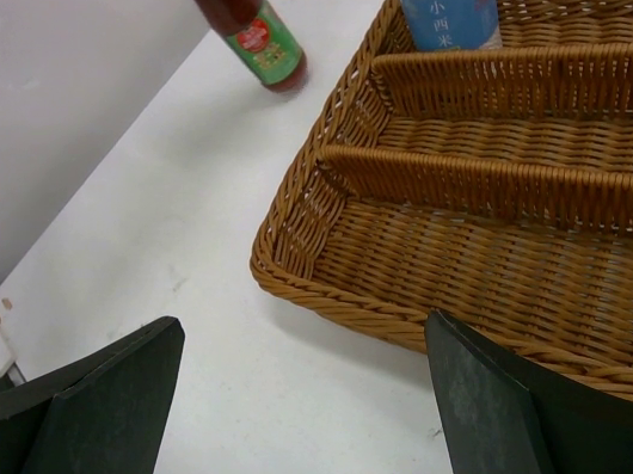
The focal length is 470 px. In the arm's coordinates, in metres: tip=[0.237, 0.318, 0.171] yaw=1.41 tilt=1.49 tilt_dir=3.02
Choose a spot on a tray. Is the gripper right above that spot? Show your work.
Tray: pixel (559, 247)
Spot straight below the gripper: (435, 436)
Error right in the picture ~ 0.090 m
Error up in the picture ~ 0.091 m
Picture right, in the arm's axes = (cos(yaw), sin(yaw)) = (cos(1.41), sin(1.41)) = (0.160, 0.987)
Picture up, in the arm's axes = (-sin(yaw), cos(yaw)) = (-0.987, 0.160)
Move = error right * picture right + error up * picture up = 0.090 * (0.160, 0.987) + 0.091 * (-0.987, 0.160) = (-0.075, 0.103) m
Goal = tip + move = (0.237, 0.318) + (-0.075, 0.103) = (0.162, 0.421) m
Length of the move = sqrt((-0.075)**2 + 0.103**2) = 0.127 m
Lined up (within 0.02 m)? 0.127 >= 0.02, so no
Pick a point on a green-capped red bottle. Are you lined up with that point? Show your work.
Green-capped red bottle: pixel (233, 2)
Spot straight below the gripper: (435, 436)
Error right in the picture ~ -0.084 m
Error up in the picture ~ 0.330 m
Picture right, in the arm's axes = (cos(yaw), sin(yaw)) = (cos(1.41), sin(1.41)) = (0.160, 0.987)
Picture up, in the arm's axes = (-sin(yaw), cos(yaw)) = (-0.987, 0.160)
Move = error right * picture right + error up * picture up = -0.084 * (0.160, 0.987) + 0.330 * (-0.987, 0.160) = (-0.339, -0.030) m
Goal = tip + move = (0.237, 0.318) + (-0.339, -0.030) = (-0.102, 0.288) m
Length of the move = sqrt((-0.339)**2 + (-0.030)**2) = 0.340 m
Lined up (within 0.02 m)? 0.340 >= 0.02, so no
